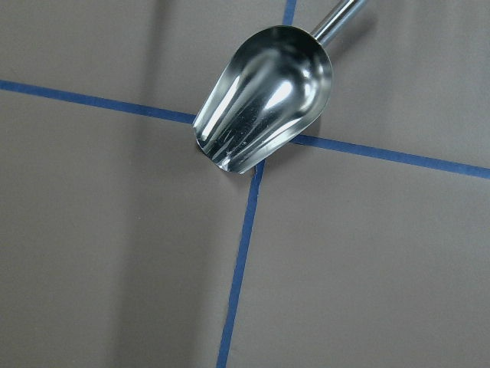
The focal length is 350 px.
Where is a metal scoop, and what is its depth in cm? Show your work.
Pixel: (272, 88)
Edge pixels: (239, 48), (325, 105)
Apparent size = √((325 − 239)² + (105 − 48)²) = 103 px
Real size ≈ 9.6 cm
Distance = focal length × real size / apparent size = 350 × 9.6 / 103 = 32.6 cm
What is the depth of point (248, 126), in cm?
34.6
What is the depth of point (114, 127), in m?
0.37
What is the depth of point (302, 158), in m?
0.36
